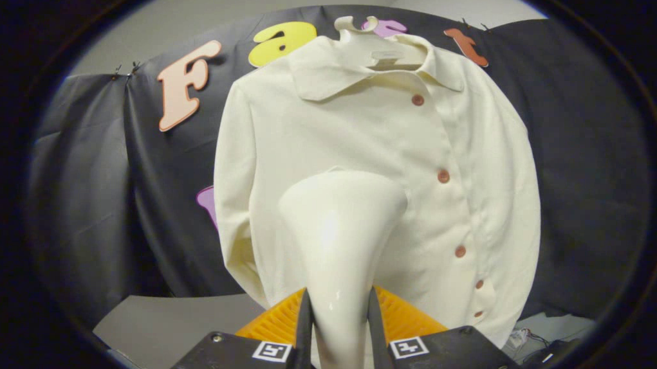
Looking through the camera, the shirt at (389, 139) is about 191 mm away.
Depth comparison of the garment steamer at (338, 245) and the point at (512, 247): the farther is the point at (512, 247).
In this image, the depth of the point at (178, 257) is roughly 498 mm.
